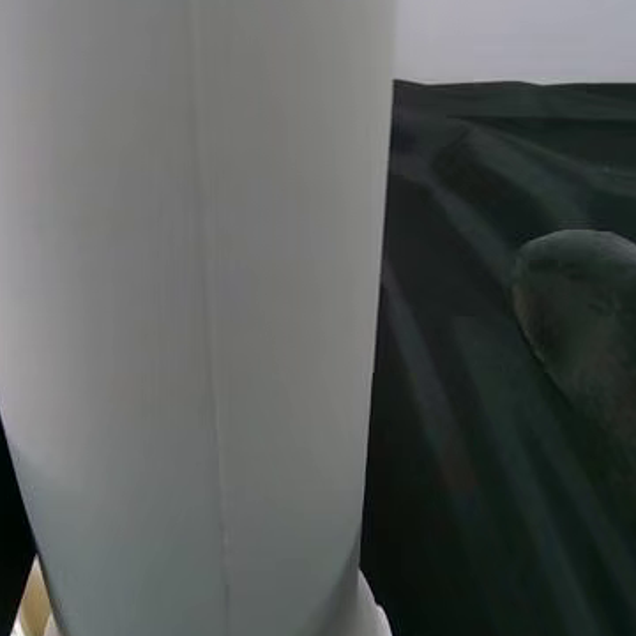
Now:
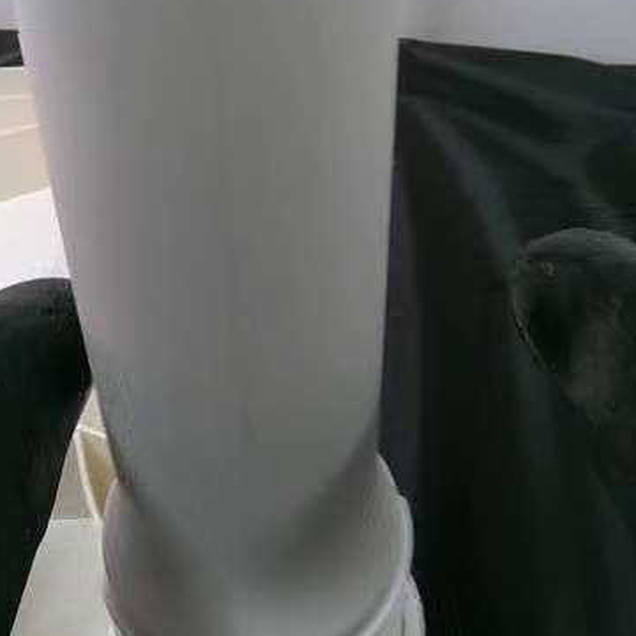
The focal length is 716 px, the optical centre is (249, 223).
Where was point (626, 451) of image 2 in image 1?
on the gripper
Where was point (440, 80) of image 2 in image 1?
hidden
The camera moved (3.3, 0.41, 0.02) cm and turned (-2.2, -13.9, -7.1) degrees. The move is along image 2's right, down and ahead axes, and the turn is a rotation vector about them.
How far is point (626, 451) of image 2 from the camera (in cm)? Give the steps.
In image 1: it moves with the camera, so can't triangulate
Estimated depth: about 7.5 cm
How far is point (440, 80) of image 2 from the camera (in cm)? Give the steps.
In image 1: hidden, so can't triangulate
Estimated depth: about 53.1 cm
